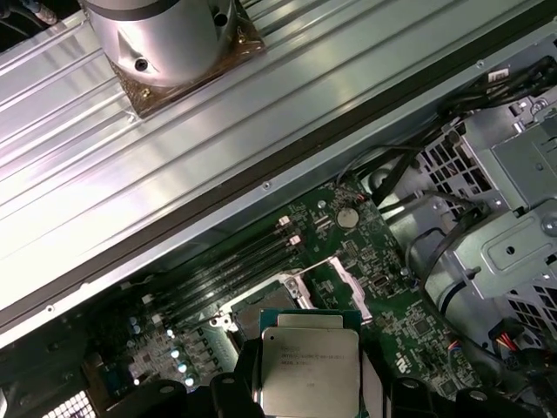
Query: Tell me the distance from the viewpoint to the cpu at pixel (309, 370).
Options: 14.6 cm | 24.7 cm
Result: 14.6 cm
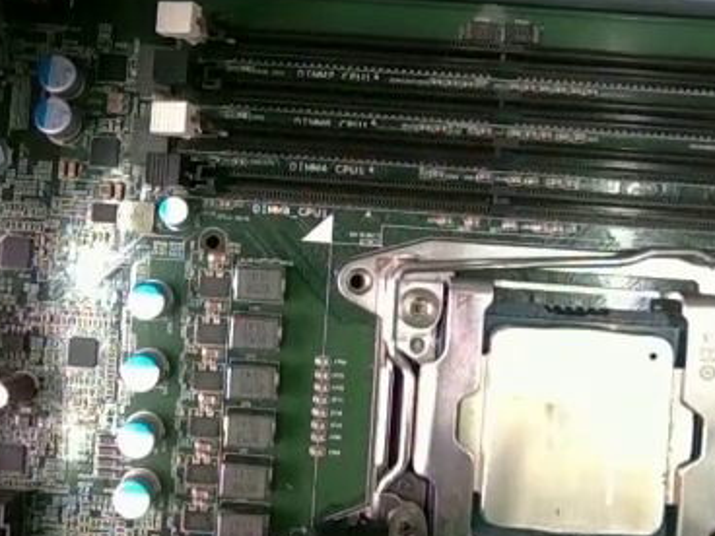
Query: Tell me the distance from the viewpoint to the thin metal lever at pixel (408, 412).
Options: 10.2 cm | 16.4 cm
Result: 16.4 cm
